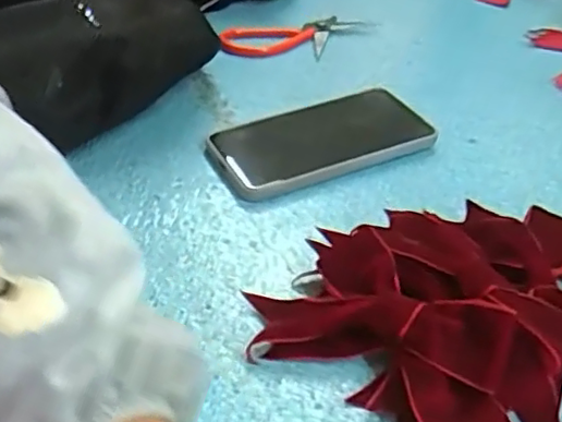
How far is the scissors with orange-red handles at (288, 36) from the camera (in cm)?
63.1
